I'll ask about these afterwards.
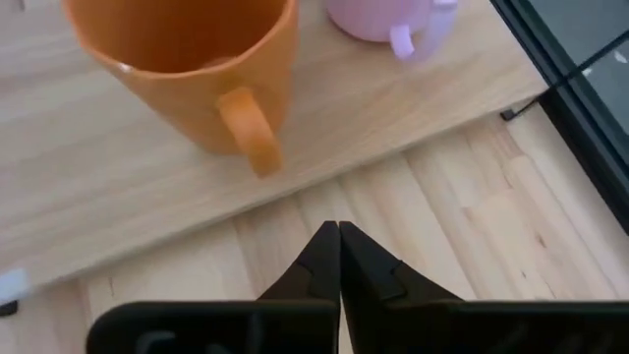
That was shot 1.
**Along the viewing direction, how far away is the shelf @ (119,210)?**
~0.197 m

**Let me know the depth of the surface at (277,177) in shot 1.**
~0.205 m

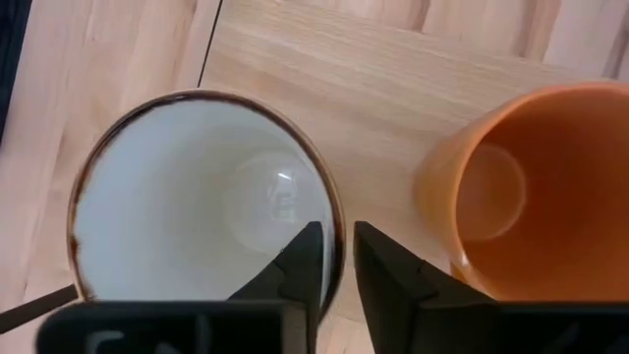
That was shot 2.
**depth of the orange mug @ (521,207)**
~0.203 m

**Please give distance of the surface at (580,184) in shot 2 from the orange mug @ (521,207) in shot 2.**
~0.050 m

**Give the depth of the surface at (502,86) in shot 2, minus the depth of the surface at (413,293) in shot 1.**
0.149 m

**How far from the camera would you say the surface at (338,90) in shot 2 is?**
~0.224 m

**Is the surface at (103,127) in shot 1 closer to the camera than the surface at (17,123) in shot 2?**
yes

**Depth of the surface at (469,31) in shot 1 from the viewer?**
~0.242 m

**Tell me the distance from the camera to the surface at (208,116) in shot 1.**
~0.136 m

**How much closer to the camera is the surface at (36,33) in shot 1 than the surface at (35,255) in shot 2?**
0.054 m

